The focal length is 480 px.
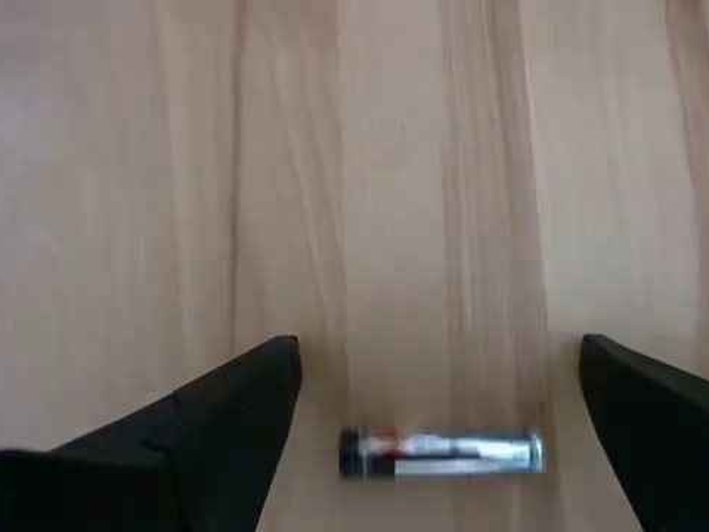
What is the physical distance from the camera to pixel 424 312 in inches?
3.49

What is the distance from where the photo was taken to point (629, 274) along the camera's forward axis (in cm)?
8.6

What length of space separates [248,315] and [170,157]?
3.4cm

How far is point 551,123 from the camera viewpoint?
89 millimetres

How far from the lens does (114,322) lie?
0.307ft

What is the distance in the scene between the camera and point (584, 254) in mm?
87

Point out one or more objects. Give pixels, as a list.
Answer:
- single small battery (439,449)

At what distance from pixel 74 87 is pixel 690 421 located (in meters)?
0.12

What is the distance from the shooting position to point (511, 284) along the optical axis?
0.287ft

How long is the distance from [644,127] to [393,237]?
0.176ft

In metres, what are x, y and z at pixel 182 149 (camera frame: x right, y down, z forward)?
(-0.033, -0.022, 0.095)

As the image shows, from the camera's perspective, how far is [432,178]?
0.09 meters

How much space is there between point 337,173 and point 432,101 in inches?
0.91

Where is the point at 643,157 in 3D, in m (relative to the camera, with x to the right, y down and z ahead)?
(0.056, -0.021, 0.087)

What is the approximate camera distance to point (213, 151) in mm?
94
